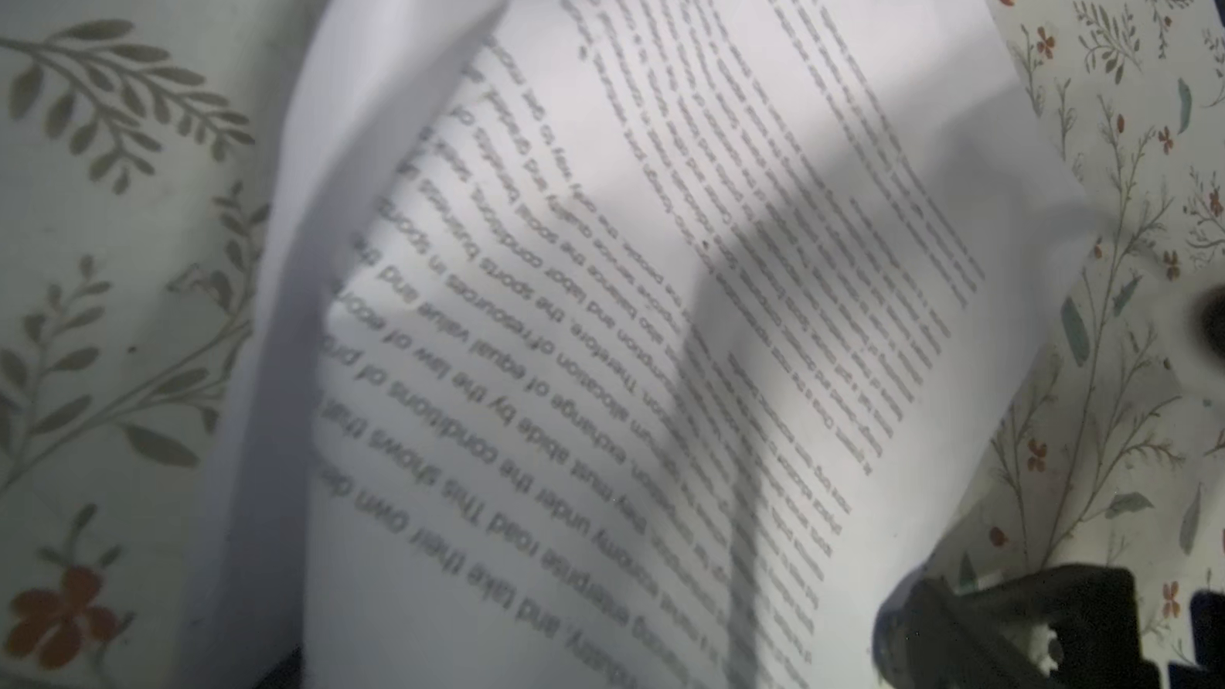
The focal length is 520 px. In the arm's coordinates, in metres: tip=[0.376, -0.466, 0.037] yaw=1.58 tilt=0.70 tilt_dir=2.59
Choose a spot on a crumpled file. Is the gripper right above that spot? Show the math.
Crumpled file: at (632, 251)
Spot straight below the gripper: (603, 571)
Offset right in the image ≈ 0.001 m
Offset up in the image ≈ 0.065 m
Image right, in the arm's axes = (cos(yaw), sin(yaw)) = (cos(1.58), sin(1.58)) = (-0.009, 1.000)
Image up, in the arm's axes = (-sin(yaw), cos(yaw)) = (-1.000, -0.009)
Move = offset right × image right + offset up × image up = 0.001 × (-0.009, 1.000) + 0.065 × (-1.000, -0.009) = (-0.065, 0.000) m
Goal = tip + move = (0.376, -0.466) + (-0.065, 0.000) = (0.311, -0.466) m
Length of the move = √((-0.065)² + 0.000²) = 0.065 m
Lined up (within 0.02 m)? 0.065 ≥ 0.02, so no
